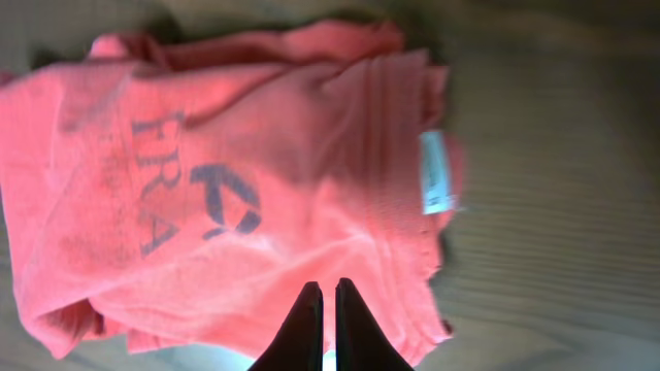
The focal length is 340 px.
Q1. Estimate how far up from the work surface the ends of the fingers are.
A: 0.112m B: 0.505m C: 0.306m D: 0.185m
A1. A

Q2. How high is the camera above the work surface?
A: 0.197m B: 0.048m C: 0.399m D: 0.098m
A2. A

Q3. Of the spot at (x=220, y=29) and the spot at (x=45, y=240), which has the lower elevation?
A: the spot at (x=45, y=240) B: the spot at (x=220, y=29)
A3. B

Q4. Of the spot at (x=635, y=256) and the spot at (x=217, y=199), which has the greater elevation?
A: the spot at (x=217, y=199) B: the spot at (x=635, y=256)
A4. A

